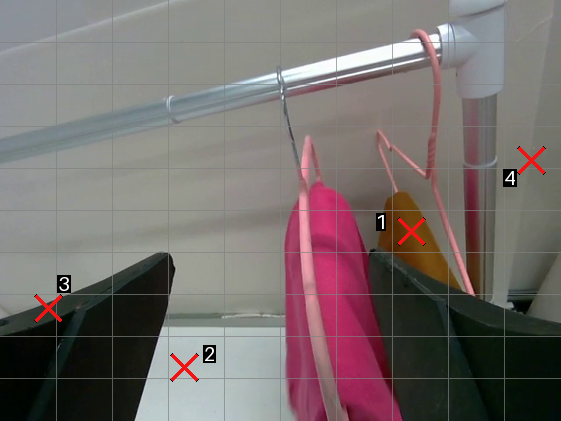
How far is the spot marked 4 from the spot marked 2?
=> I'd say 64.9 cm.
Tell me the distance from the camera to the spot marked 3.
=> 8.7 cm, roughly.
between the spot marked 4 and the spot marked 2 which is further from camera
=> Farther: the spot marked 2
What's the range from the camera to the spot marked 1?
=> That's 36.5 cm.
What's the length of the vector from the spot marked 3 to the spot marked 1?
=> approx 34.1 cm
